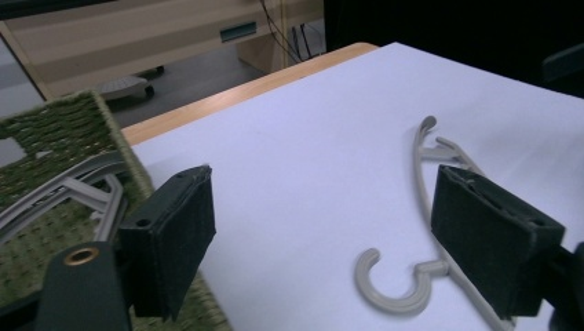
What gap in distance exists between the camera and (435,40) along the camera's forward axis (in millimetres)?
1065

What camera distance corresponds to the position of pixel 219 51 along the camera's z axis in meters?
2.282

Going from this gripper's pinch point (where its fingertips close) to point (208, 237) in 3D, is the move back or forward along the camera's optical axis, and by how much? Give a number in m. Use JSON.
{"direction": "back", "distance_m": 0.019}

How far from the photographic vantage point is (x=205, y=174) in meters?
0.095

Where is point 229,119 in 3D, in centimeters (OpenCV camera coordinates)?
(-10.1, -7.3, 47.8)

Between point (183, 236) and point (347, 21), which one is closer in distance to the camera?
point (183, 236)

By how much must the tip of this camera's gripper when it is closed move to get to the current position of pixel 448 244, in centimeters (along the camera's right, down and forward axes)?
(3.8, 1.7, -2.2)

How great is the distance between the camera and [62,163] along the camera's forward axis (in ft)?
1.091

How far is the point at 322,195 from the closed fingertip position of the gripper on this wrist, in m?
0.238

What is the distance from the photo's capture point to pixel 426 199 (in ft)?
1.068

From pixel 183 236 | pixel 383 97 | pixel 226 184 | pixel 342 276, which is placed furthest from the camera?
pixel 383 97

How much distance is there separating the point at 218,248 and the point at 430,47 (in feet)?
3.642

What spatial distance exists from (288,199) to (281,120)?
0.541 feet

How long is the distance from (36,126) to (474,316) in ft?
1.457

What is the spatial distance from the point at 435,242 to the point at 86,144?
1.290ft

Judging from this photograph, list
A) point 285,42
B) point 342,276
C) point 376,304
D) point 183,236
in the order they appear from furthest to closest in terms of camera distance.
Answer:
point 285,42 → point 342,276 → point 376,304 → point 183,236

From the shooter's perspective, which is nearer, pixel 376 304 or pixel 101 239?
pixel 376 304

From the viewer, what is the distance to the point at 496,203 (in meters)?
0.074

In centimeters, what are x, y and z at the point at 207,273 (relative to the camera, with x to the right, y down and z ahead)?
(-8.0, 10.2, 28.0)

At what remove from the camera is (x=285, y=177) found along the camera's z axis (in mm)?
374

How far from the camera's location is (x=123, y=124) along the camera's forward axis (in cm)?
157.9

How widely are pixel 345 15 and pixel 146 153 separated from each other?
1263 mm

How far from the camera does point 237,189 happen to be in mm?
361

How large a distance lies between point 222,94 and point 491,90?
0.481 meters

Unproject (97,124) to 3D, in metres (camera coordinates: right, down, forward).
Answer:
(-0.221, -0.045, 0.336)

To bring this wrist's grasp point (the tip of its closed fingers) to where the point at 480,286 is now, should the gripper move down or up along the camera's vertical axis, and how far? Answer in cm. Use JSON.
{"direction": "down", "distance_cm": 2.5}

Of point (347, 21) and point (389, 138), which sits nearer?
point (389, 138)
